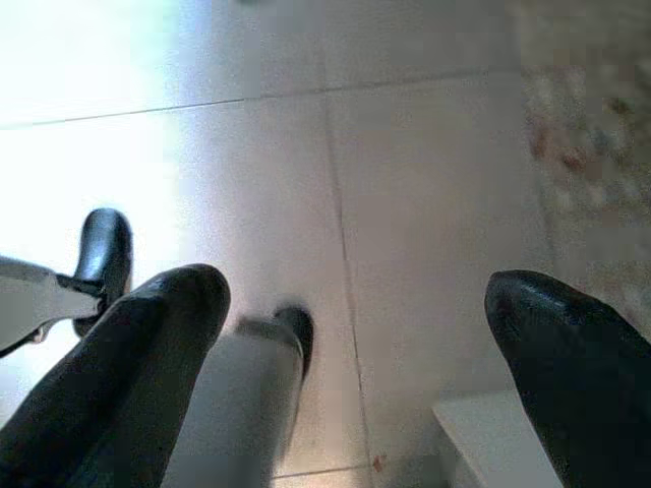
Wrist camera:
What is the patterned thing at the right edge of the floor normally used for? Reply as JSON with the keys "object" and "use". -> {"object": "rug", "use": "covering and decorating a floor"}
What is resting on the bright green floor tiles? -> The floor tiles aren't bright green; they are a greyish beige.
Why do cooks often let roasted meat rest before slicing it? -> Resting helps the meat hold on to its juices when it is cut.
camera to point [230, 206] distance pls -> About 63.3 cm.
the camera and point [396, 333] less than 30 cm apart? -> No.
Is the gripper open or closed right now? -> The gripper is open, with a wide gap between its two dark fingers.
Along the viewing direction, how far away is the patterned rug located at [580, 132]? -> About 64.6 cm.
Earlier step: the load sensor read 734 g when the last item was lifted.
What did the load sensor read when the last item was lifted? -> The load sensor read 734 g.
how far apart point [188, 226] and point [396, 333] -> About 36.5 cm.
